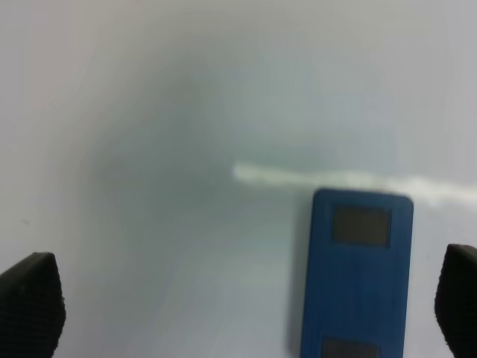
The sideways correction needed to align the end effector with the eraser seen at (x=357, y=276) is 6.2 centimeters to the right.
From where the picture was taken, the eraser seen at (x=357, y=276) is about 24.7 centimeters away.
